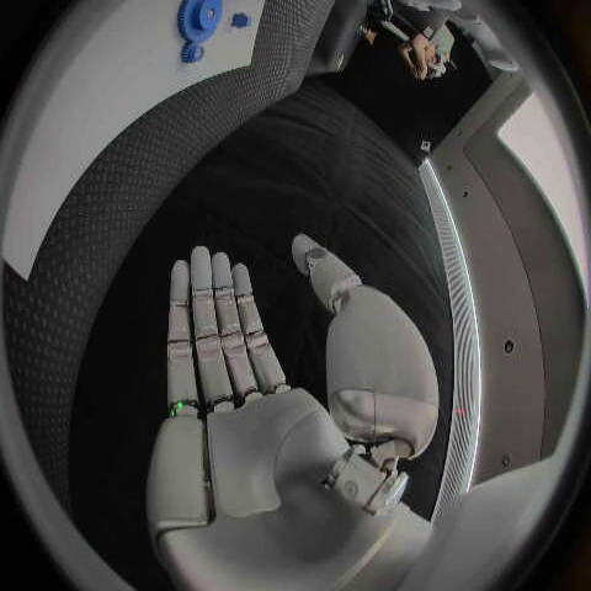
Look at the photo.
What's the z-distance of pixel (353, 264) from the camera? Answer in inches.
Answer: 28 inches
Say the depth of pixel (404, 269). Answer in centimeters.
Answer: 84 centimeters
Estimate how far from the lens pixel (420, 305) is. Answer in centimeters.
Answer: 80 centimeters
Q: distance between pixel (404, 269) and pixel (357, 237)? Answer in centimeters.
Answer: 36 centimeters
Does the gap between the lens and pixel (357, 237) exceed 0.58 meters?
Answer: Yes
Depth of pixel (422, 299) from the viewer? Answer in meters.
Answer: 0.83 meters
